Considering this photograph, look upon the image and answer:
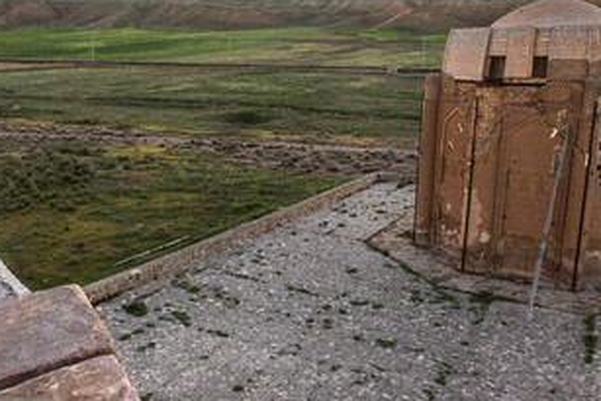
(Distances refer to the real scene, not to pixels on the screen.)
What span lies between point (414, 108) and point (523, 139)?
2959cm

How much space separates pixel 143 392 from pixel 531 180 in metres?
7.19

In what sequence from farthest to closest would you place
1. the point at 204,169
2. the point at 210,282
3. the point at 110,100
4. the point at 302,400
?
the point at 110,100 → the point at 204,169 → the point at 210,282 → the point at 302,400

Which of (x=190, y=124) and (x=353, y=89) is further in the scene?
(x=353, y=89)

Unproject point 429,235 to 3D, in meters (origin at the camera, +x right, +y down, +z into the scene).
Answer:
(2.51, 0.71, 12.53)

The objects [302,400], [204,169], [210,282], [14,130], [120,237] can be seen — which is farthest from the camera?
[14,130]

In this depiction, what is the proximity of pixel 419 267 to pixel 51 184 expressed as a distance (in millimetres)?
12553

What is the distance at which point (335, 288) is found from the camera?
34.4ft

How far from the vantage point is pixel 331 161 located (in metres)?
24.5

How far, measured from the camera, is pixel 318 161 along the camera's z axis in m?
24.4

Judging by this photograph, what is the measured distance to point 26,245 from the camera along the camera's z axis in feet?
43.5

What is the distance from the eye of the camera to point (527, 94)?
34.4 ft

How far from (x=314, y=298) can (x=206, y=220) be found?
5.99 m

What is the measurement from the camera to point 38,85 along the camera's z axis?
180 ft

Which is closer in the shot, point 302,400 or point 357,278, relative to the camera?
point 302,400

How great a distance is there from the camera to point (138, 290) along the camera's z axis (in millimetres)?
10118

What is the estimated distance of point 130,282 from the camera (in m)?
10.2

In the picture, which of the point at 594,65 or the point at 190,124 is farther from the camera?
the point at 190,124

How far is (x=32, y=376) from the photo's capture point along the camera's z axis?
2.63 meters

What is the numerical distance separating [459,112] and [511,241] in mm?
2470

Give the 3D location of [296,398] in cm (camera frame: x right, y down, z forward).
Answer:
(-6, 233, 724)

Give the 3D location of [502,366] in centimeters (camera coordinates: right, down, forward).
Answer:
(258, 217, 827)

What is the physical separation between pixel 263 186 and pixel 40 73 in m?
56.3
